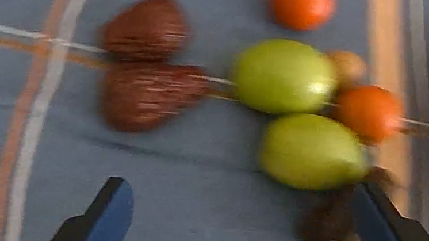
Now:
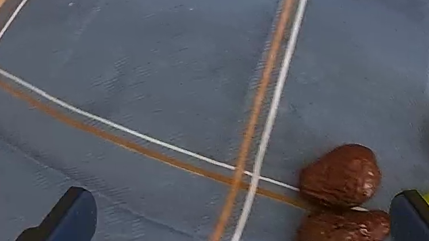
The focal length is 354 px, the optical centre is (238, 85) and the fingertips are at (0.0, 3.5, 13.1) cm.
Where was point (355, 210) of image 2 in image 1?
[163, 65]
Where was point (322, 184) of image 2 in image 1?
[117, 35]
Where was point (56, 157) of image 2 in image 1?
out of view
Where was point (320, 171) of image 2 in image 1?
[119, 24]
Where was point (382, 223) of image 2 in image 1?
[192, 76]
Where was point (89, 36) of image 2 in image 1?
out of view
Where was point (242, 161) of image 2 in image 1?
[49, 28]
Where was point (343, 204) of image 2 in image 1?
[145, 56]
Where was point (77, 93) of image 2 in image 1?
out of view
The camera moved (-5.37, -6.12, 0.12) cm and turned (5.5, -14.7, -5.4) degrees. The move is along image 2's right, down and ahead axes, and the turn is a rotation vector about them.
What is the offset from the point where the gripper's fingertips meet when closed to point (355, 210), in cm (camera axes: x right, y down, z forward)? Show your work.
Same point in image 1: (163, 65)
Lens distortion: too large to triangulate
Estimated depth ≈ 17.1 cm
Right of the camera ≈ 6.2 cm
Down from the camera ≈ 6.6 cm
From the fingertips = (right, down, depth) - fingertips = (6.2, 6.6, 17.1) - (0.0, 3.5, 13.1) = (6.2, 3.1, 4.0) cm
Between the fingers? no
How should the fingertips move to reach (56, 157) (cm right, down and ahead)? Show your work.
Same point in image 1: out of view, so can't triangulate
Estimated depth ≈ 18.2 cm
Right of the camera ≈ -10.5 cm
Down from the camera ≈ 4.1 cm
From the fingertips = (right, down, depth) - fingertips = (-10.5, 4.1, 18.2) - (0.0, 3.5, 13.1) = (-10.5, 0.6, 5.1) cm
Between the fingers? no
